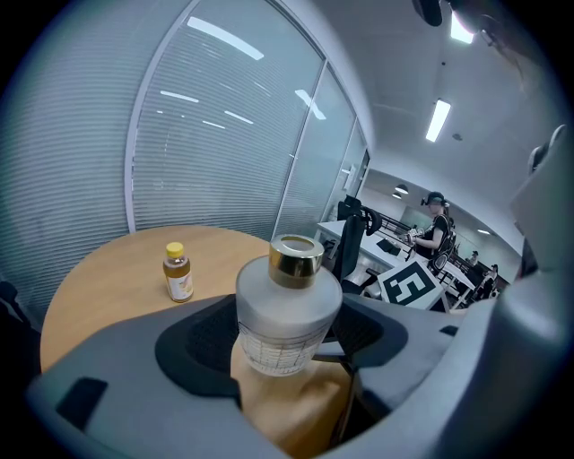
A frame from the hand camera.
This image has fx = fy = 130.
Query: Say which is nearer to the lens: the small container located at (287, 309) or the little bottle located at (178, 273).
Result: the small container
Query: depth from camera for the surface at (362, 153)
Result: 253.0 centimetres
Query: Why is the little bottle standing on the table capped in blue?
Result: Its cap is yellow, not blue.
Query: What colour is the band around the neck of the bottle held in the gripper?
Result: The band is gold.
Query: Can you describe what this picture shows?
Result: A gripper holds a whitish bottle near a wooden table with another small bottle on it, in an office-like room with glass partitions and people in the background.
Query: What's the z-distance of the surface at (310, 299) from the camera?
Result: 6.4 centimetres
